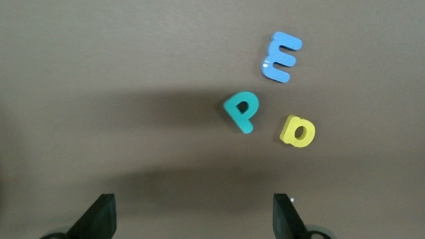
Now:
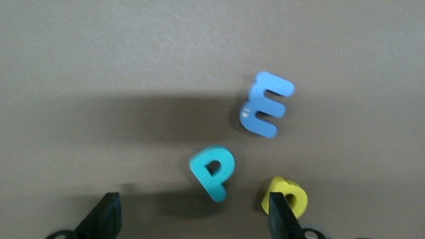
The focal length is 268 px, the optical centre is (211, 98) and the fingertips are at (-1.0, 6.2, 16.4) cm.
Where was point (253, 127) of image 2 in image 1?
[272, 75]
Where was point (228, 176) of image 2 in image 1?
[254, 113]
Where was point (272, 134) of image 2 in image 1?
[286, 80]
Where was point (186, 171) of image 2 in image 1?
[221, 111]
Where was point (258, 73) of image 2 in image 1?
[274, 33]
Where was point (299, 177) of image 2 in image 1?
[308, 113]
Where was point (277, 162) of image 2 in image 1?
[292, 102]
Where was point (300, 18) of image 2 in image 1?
out of view
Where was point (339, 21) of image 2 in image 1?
out of view
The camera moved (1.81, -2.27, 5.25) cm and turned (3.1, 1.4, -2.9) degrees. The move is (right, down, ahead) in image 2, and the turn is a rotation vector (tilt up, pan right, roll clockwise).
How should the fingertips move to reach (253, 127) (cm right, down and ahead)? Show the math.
In image 1: (272, 75)
Lens distortion: small
Corrected for the turn = (272, 75) rotated by (-3.1, -1.4, 2.9) degrees = (266, 93)
Shift in y = 93 - 127 = -34 px
Pixels from centre = 93 - 98 = -5 px
Depth = (focal length * move down - pixels from centre * move ahead) / shift = (268 * (-2.27) - (-5) * 5.25) / (-34) = (-608.36 - (-26.25)) / (-34) = -582.11 / (-34) = 17.1 cm
Right of the camera = (x - centre x) * depth / focal length = (253 - 211) * 17.1 / 268 = 2.7 cm
Down from the camera = (y - centre y) * depth / focal length = (127 - 98) * 17.1 / 268 = 1.9 cm
From the fingertips = (right, down, depth) - fingertips = (2.7, 1.9, 17.1) - (-1.0, 6.2, 16.4) = (3.7, -4.3, 0.7) cm
If I closed now, would that point be between the fingertips? no
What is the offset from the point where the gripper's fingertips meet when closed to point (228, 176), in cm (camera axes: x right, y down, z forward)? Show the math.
In image 1: (254, 113)
Lens distortion: small
Corrected for the turn = (254, 113) rotated by (-3.1, -1.4, 2.9) degrees = (246, 130)
Shift in y = 130 - 176 = -46 px
Pixels from centre = 130 - 98 = 32 px
Depth = (focal length * move down - pixels from centre * move ahead) / shift = (268 * (-2.27) - 32 * 5.25) / (-46) = (-608.36 - 168) / (-46) = -776.36 / (-46) = 16.9 cm
Right of the camera = (x - centre x) * depth / focal length = (228 - 211) * 16.9 / 268 = 1.1 cm
Down from the camera = (y - centre y) * depth / focal length = (176 - 98) * 16.9 / 268 = 4.9 cm
From the fingertips = (right, down, depth) - fingertips = (1.1, 4.9, 16.9) - (-1.0, 6.2, 16.4) = (2.1, -1.3, 0.5) cm
If I closed now, would that point be between the fingertips? maybe
